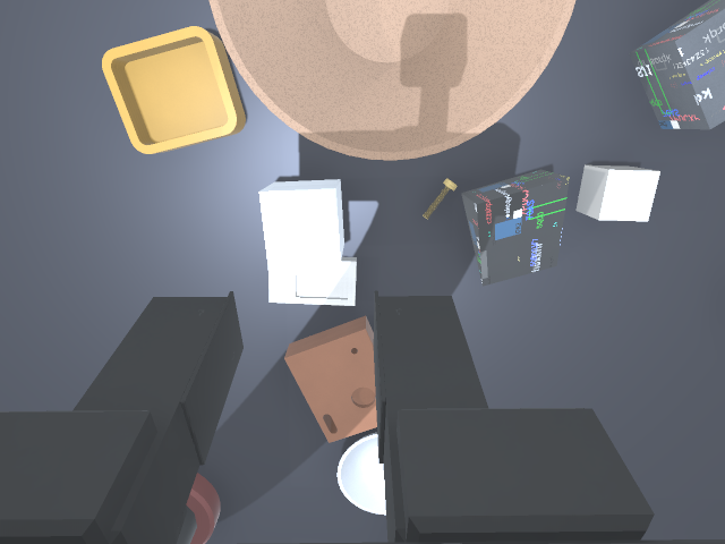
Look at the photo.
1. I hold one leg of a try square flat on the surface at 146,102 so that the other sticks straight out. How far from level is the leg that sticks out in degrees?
90
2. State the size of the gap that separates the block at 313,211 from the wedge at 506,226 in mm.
85
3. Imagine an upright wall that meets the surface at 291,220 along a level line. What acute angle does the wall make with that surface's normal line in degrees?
0
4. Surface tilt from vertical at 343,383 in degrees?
90
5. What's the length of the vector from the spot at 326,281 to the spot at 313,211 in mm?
73
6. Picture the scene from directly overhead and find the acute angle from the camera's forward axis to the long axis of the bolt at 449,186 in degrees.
33
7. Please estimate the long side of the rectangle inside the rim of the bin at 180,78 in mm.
61
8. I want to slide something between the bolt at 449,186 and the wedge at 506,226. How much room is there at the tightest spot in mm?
7
